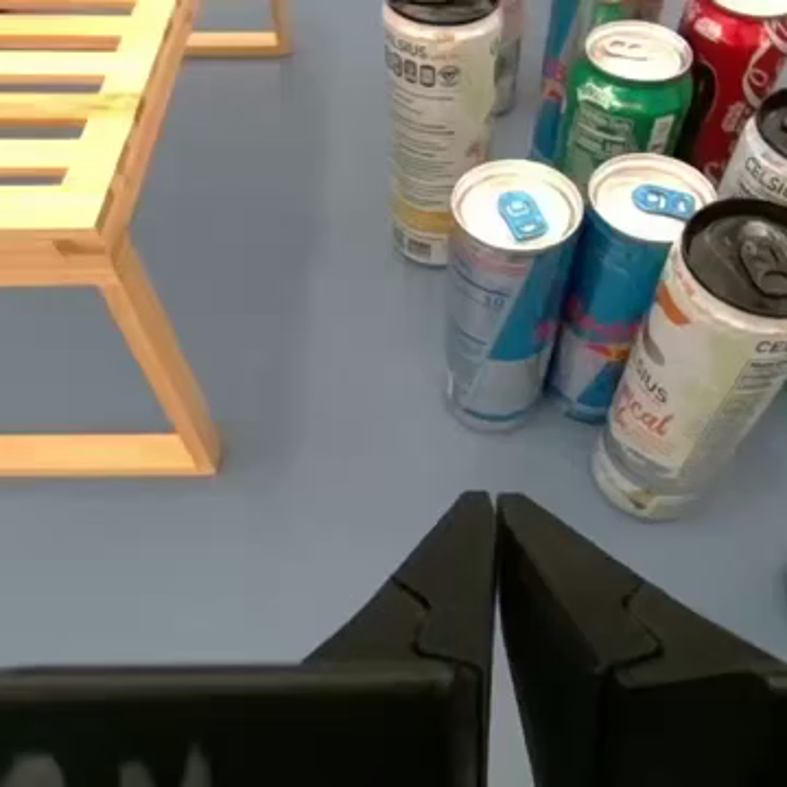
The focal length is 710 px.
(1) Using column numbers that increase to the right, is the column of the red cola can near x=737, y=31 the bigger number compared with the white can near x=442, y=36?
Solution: yes
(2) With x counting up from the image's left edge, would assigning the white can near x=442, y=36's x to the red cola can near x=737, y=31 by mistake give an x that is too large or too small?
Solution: too small
